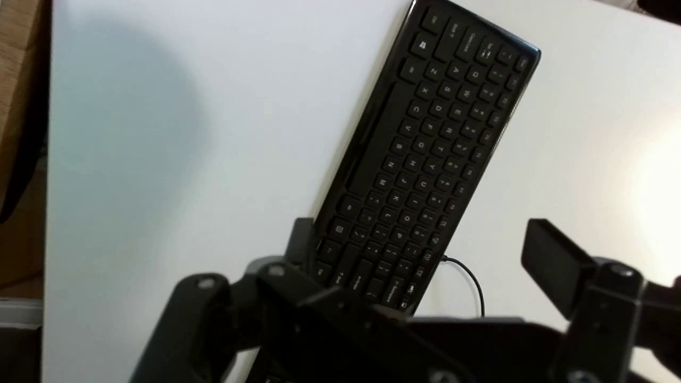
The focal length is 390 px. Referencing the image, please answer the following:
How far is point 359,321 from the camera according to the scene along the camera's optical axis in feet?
0.28

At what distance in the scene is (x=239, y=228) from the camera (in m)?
0.38

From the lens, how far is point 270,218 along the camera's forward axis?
0.38 meters

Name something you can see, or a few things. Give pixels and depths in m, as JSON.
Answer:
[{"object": "keyboard", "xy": [425, 143], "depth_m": 0.376}]

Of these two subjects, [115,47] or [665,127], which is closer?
[115,47]

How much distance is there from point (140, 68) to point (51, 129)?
9.1 cm

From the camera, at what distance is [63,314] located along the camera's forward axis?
0.37 meters

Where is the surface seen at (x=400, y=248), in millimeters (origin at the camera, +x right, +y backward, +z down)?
(58, -397, 56)

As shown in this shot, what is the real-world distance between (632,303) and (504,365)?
3.8 centimetres

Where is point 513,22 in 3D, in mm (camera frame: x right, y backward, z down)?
(168, -386, -168)

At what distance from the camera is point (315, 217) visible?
39.2 cm

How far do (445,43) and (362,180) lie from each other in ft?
0.48

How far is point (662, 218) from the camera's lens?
0.48 metres

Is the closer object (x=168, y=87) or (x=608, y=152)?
(x=168, y=87)

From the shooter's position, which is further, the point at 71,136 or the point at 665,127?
the point at 665,127

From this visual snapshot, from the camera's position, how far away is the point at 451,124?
37.6 cm

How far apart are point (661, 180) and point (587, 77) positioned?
168 mm

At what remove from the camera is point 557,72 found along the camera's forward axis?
1.332ft
